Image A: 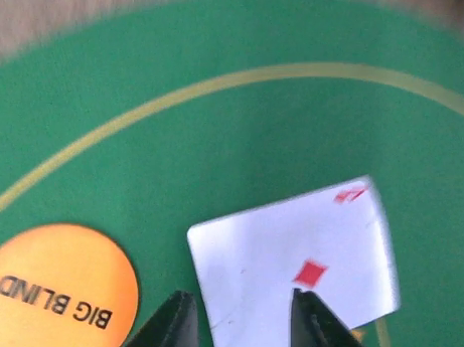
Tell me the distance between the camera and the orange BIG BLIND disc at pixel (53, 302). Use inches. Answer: 4.8
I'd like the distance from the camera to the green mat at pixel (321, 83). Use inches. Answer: 6.6
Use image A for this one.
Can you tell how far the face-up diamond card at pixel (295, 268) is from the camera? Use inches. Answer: 6.1
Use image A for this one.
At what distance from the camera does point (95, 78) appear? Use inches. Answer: 5.3
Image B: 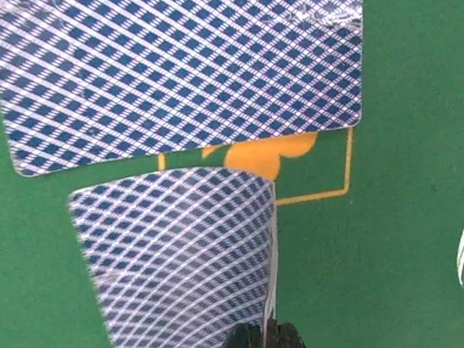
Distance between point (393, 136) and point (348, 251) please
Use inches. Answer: 1.5
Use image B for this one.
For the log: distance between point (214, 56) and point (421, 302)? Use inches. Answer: 4.6
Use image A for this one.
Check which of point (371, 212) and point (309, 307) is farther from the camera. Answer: point (371, 212)
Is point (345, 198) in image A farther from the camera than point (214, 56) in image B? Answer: Yes.
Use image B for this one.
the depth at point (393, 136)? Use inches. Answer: 5.5
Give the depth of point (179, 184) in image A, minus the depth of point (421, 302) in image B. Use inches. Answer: -0.9
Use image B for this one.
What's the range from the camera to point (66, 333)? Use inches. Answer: 4.9
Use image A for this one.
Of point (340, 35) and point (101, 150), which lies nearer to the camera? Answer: point (101, 150)
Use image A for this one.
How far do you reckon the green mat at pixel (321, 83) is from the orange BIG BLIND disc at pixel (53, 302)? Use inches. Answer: 5.2
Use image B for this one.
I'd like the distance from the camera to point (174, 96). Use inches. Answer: 4.4
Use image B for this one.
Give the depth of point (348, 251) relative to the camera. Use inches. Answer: 5.8
